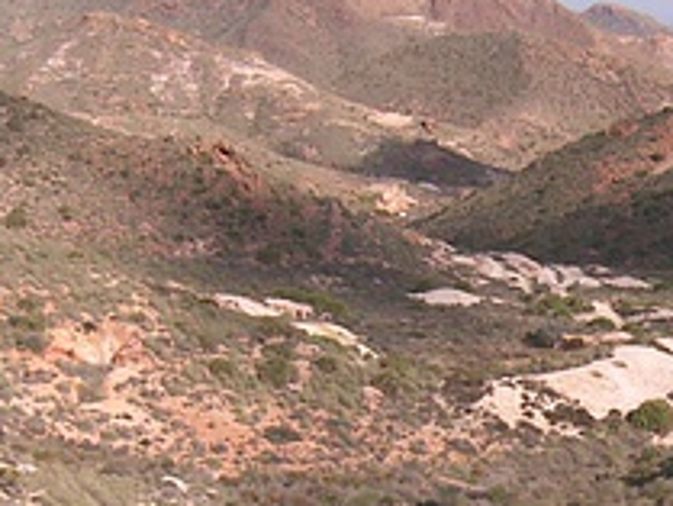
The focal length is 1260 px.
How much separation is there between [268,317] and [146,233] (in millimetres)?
11787

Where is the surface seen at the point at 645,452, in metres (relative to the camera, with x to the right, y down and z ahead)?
(8.10, 5.23, 32.28)

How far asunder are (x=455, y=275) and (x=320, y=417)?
2428 cm

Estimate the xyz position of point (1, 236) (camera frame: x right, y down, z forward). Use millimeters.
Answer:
(-9538, -452, 37654)

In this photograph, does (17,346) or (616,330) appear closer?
(17,346)

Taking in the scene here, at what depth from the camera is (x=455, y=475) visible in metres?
30.3

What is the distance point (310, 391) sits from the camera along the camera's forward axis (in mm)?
33593

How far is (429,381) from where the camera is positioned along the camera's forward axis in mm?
35735

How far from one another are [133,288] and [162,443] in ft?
26.7

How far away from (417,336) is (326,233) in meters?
12.7

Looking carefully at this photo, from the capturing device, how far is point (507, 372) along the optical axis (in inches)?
1466

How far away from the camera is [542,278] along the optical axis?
58.4 m

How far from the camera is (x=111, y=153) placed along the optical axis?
54363 millimetres

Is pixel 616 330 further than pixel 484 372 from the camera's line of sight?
Yes

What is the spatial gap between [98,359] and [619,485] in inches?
531

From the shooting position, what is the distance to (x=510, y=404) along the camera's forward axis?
1366 inches

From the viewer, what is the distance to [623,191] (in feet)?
246

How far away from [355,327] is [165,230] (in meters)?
11.2

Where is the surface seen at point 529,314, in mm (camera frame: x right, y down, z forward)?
(7696, 2434, 49460)

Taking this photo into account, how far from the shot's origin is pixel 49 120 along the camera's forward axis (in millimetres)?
57083
